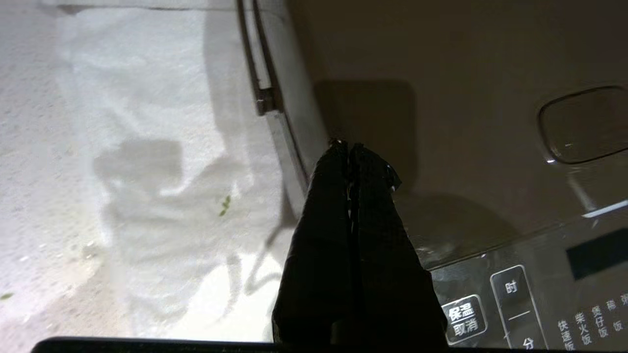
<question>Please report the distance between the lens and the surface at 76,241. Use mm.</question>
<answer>About 305 millimetres.</answer>
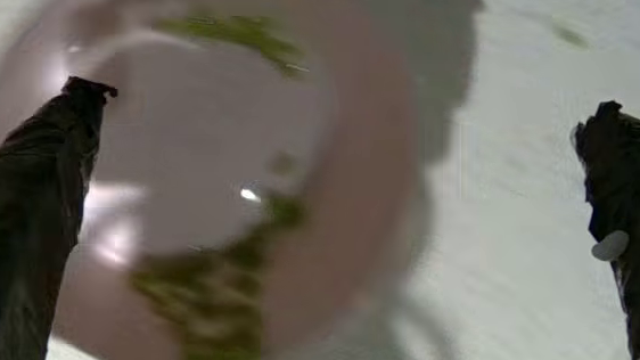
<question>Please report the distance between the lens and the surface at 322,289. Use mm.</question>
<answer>About 254 millimetres.</answer>
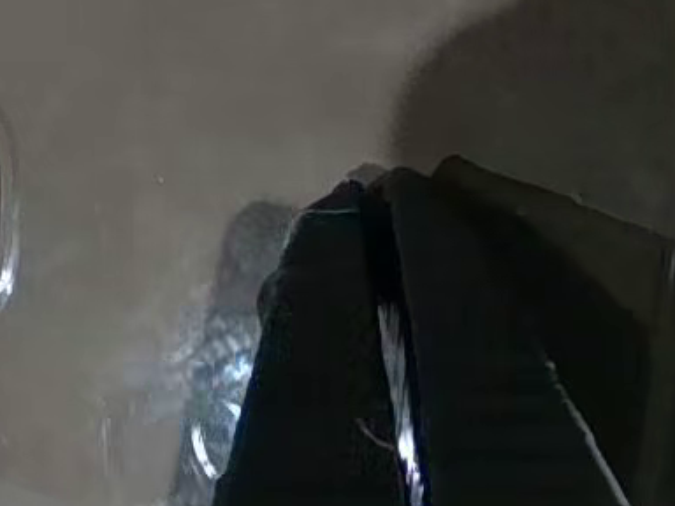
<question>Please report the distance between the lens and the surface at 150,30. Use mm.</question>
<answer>About 145 millimetres.</answer>
